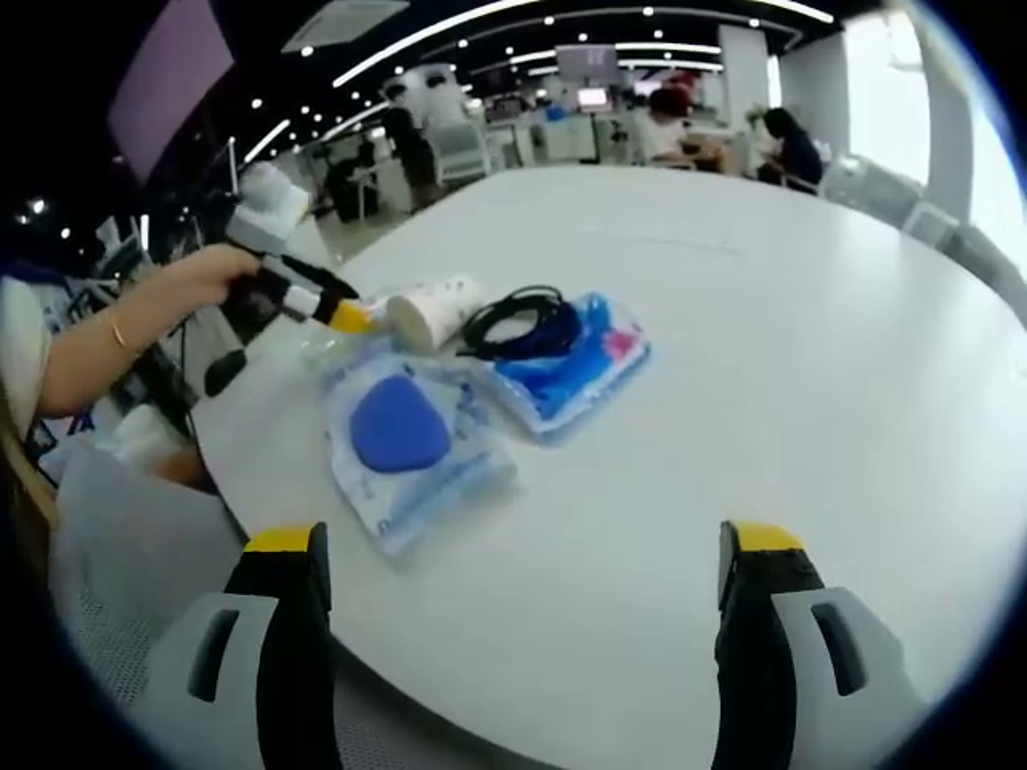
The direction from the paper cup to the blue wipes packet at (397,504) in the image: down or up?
down
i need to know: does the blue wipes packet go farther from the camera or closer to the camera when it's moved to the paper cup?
farther
